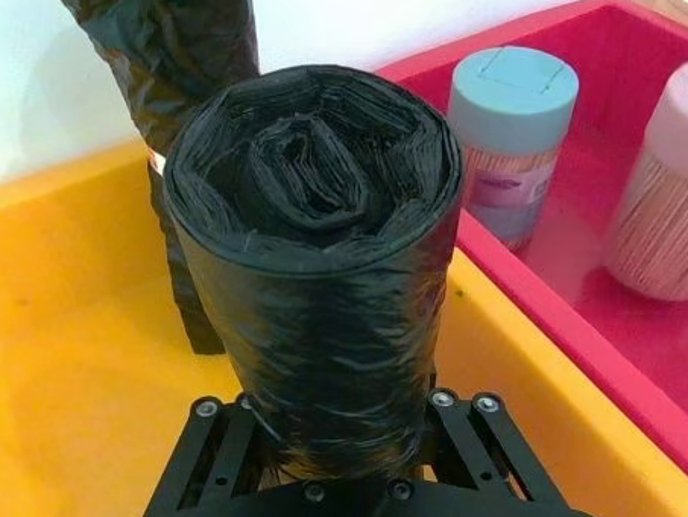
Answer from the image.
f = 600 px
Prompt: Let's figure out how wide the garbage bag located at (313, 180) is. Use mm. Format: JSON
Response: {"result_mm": 44}

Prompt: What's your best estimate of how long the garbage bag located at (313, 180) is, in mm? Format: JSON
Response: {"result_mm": 80}

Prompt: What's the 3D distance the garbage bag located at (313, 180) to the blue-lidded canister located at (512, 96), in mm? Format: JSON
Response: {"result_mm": 159}

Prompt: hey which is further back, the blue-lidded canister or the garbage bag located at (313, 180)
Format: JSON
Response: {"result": "blue-lidded canister"}

